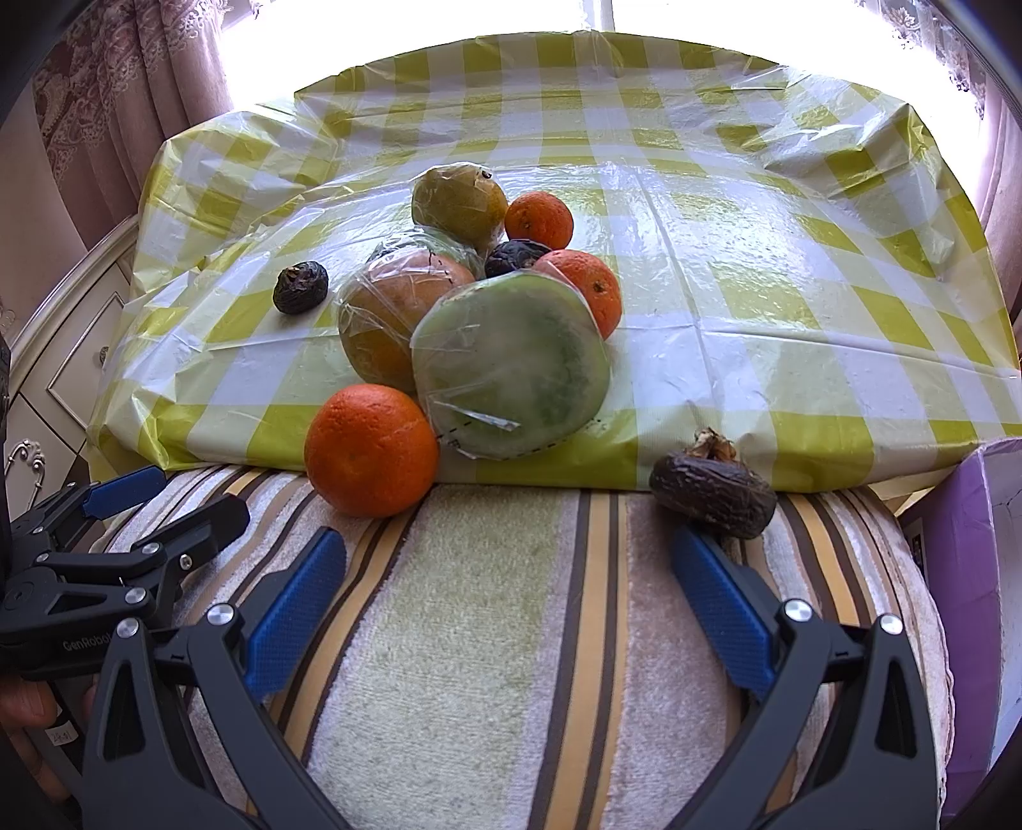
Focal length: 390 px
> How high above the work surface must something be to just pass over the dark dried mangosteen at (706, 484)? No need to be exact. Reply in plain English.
The top of the dark dried mangosteen at (706, 484) is 2cm above the work surface.
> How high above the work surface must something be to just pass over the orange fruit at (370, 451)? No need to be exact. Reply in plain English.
The top of the orange fruit at (370, 451) is 4cm above the work surface.
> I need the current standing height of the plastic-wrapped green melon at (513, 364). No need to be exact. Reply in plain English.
As it sits, the plastic-wrapped green melon at (513, 364) is 5cm tall.
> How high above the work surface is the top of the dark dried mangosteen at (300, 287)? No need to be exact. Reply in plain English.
The top of the dark dried mangosteen at (300, 287) is 2cm above the work surface.
